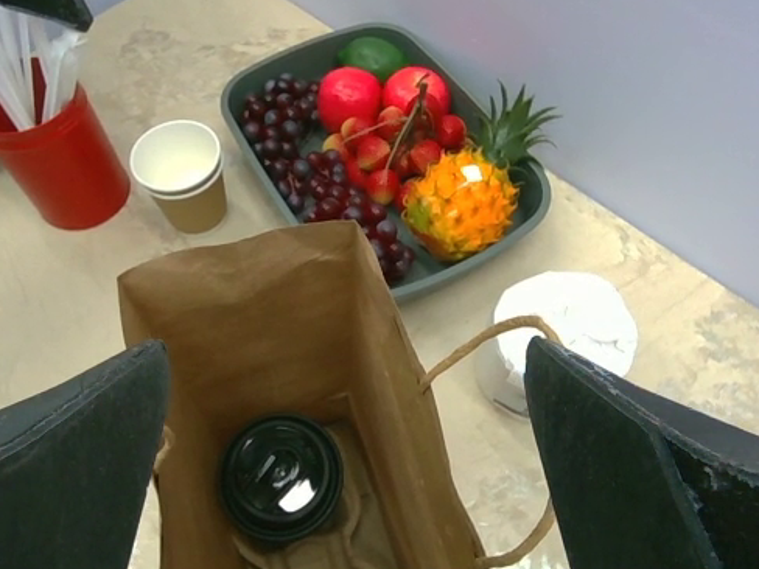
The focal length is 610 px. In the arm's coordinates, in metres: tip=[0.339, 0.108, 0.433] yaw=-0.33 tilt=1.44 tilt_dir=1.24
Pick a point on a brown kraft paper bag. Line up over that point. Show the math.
Brown kraft paper bag: at (274, 322)
Spot straight below the gripper: (357, 564)
Offset right in the image ≈ -0.046 m
Offset up in the image ≈ 0.105 m
Image right, in the arm's axes = (cos(yaw), sin(yaw)) = (cos(-0.33), sin(-0.33)) = (0.946, -0.324)
Image up, in the arm's axes = (-sin(yaw), cos(yaw)) = (0.324, 0.946)
Move = offset right × image right + offset up × image up = -0.046 × (0.946, -0.324) + 0.105 × (0.324, 0.946) = (-0.009, 0.114) m
Goal = tip + move = (0.339, 0.108) + (-0.009, 0.114) = (0.330, 0.222) m
Distance to move = √((-0.009)² + 0.114²) = 0.114 m
Already lined up (within 0.02 m)? 0.114 ≥ 0.02, so no
